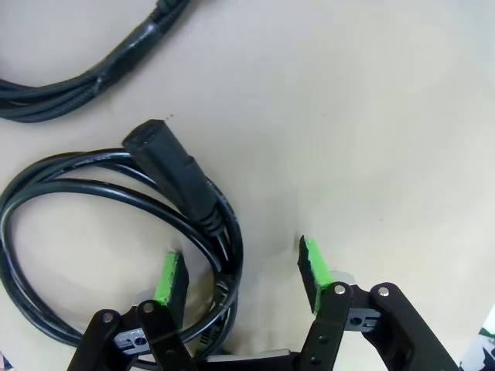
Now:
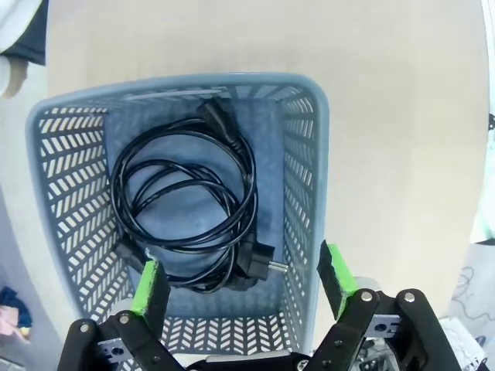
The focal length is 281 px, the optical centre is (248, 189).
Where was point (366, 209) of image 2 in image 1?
out of view
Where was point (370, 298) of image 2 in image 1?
on the gripper
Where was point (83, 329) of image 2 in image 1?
on the gripper
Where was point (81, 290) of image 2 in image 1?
out of view
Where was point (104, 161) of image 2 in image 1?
out of view
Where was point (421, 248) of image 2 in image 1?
out of view
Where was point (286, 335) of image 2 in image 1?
out of view
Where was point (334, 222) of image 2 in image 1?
out of view
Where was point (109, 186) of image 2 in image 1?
out of view
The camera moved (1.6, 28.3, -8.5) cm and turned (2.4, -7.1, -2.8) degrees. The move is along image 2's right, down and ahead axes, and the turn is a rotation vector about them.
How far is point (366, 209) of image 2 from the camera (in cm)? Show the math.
In image 1: out of view, so can't triangulate
Depth: about 32.6 cm
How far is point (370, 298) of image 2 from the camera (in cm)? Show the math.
In image 1: it moves with the camera, so can't triangulate
Depth: about 9.3 cm
